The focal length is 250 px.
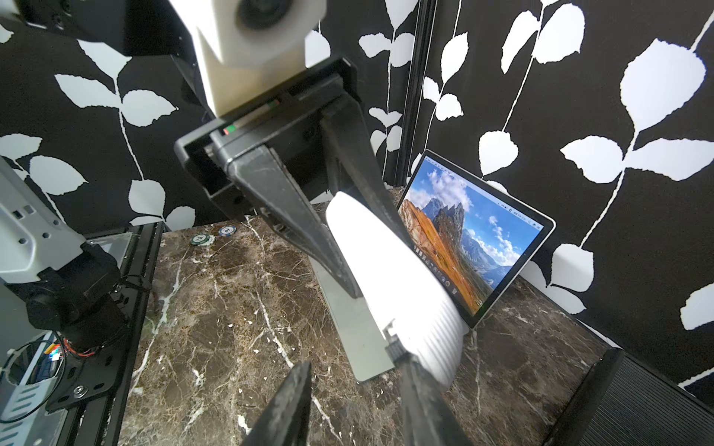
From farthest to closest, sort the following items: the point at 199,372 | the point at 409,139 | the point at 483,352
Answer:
the point at 409,139, the point at 483,352, the point at 199,372

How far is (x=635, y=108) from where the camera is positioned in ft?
1.19

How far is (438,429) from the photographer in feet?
0.20

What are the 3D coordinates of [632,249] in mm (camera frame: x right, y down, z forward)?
(445, 30, 397)

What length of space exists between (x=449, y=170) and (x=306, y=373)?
1.608 ft

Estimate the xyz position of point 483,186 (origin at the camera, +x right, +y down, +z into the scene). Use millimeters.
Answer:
(227, -69, 435)

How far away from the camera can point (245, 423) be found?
316mm

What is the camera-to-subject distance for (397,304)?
86 millimetres

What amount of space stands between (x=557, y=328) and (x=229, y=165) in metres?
0.57

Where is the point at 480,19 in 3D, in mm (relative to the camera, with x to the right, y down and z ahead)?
(270, -418, 532)

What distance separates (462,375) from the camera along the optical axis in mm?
377

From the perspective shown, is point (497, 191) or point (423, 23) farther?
point (423, 23)

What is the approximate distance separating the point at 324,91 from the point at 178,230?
63.0cm

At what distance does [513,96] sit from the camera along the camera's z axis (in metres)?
0.51

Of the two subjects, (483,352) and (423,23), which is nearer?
(483,352)

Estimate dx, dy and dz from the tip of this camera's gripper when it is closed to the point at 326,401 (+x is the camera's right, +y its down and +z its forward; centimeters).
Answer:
(-3.7, 16.8, 24.4)

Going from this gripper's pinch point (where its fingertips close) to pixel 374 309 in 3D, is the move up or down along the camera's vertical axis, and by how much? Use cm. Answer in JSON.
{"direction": "up", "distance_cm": 2.3}

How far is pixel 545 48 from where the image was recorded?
44.2cm

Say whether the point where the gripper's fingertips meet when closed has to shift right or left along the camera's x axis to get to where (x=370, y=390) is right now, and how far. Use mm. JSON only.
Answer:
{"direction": "right", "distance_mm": 23}

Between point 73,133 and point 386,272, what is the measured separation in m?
0.70

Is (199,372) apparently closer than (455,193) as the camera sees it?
Yes

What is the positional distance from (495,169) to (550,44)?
0.22 meters

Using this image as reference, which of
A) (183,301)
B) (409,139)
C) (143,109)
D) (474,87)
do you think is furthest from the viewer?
(409,139)

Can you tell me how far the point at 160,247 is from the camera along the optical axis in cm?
55.6

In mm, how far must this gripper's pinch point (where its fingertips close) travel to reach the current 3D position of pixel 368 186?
75

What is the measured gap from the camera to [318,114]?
4.90 inches

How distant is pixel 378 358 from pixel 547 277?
1.330ft
